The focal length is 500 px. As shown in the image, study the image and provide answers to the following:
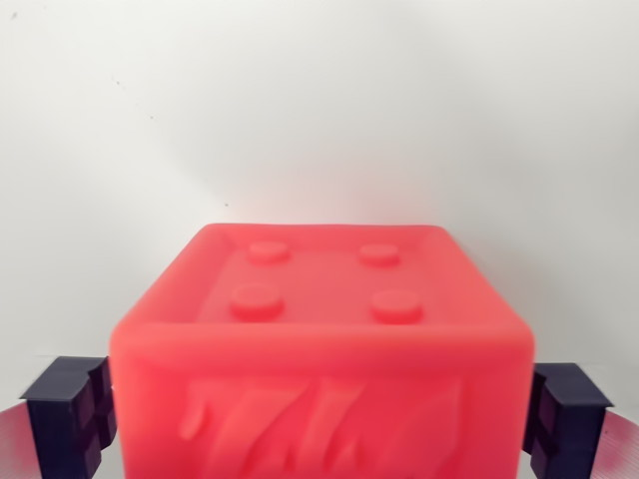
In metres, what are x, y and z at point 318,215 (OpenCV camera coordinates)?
(-0.002, -0.006, 0.114)

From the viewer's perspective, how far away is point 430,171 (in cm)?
11.1

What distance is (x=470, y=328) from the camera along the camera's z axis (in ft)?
0.221

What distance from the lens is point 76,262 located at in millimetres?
116

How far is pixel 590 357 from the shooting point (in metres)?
0.123

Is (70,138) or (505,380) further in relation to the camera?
(70,138)

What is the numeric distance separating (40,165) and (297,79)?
0.058 meters

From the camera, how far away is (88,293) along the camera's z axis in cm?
11.8

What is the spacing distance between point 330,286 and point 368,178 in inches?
1.50

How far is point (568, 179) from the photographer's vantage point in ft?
0.367

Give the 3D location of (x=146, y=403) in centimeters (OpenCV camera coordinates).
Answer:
(-2.4, 2.1, 6.7)

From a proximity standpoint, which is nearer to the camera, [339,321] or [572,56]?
[339,321]

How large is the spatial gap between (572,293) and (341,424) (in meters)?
0.076

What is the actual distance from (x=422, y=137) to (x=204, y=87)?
4.7cm

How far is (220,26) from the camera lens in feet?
0.337

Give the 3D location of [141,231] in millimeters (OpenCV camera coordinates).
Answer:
(-42, -2, 114)

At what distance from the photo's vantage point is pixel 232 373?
66mm

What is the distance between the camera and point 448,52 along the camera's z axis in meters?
0.104

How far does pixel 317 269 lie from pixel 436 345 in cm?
2.9

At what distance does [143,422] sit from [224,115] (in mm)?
65

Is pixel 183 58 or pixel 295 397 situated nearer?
pixel 295 397
